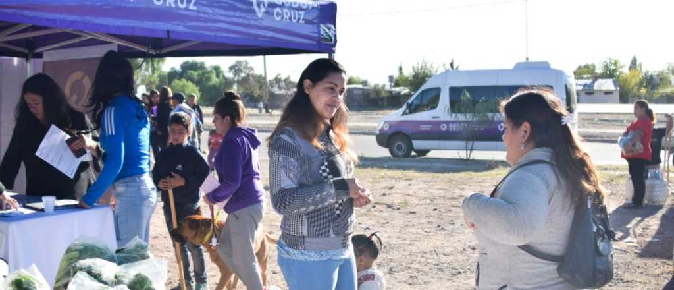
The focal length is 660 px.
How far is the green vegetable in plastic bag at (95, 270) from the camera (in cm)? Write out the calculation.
Endpoints: (73, 266), (115, 279)
Physical size: about 12.4 cm
Apparent size = sqrt((115 - 73)^2 + (279 - 266)^2) = 44 px
Distance = focal length * physical size / apparent size = 660 * 12.4 / 44 = 186.0 cm
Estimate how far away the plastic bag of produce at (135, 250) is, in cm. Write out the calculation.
Endpoints: (114, 255), (149, 245)
Physical size: about 12.0 cm
Apparent size = sqrt((149 - 114)^2 + (255 - 245)^2) = 36 px
Distance = focal length * physical size / apparent size = 660 * 12.0 / 36 = 220.0 cm
